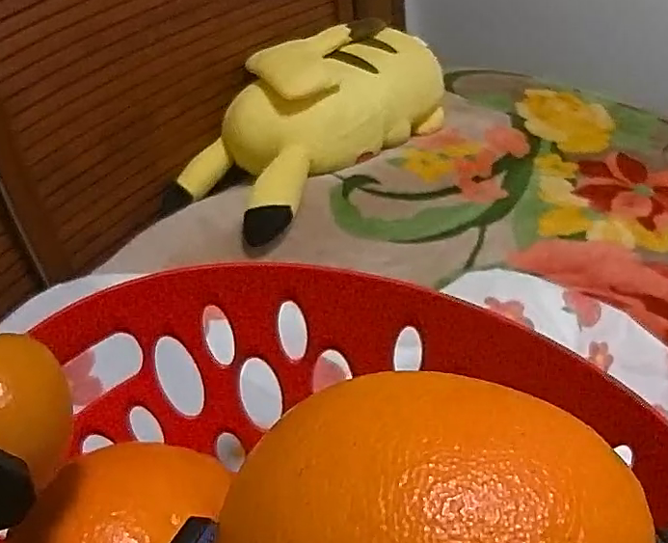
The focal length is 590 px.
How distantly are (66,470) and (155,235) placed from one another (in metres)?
0.71

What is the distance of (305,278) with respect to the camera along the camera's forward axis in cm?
20.4

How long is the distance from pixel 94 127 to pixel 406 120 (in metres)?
0.49

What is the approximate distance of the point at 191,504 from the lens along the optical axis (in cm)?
14.2

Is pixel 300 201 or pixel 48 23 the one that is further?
pixel 300 201

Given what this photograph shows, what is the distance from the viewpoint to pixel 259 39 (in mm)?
963

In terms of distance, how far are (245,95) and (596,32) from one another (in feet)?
4.40

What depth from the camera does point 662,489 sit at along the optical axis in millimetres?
133

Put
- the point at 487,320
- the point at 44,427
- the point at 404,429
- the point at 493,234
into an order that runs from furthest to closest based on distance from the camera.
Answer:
the point at 493,234 → the point at 487,320 → the point at 44,427 → the point at 404,429

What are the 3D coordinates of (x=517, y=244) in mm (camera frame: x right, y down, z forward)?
(254, -41, 805)

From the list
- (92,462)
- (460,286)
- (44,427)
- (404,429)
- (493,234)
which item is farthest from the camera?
(493,234)

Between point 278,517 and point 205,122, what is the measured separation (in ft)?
2.99

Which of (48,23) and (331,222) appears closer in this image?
(48,23)

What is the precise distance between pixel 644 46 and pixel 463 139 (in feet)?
3.49

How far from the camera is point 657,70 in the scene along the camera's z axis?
1611 millimetres

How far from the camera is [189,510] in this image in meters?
0.14

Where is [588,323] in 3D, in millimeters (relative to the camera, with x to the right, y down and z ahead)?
(262, 50, 574)

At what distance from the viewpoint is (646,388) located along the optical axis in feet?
1.71

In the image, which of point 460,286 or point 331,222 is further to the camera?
point 331,222

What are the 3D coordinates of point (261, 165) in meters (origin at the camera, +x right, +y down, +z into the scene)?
(-0.110, -0.159, 0.880)

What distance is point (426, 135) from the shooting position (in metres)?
1.00

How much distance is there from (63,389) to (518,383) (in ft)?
0.43

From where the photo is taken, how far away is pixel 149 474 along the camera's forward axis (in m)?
0.15
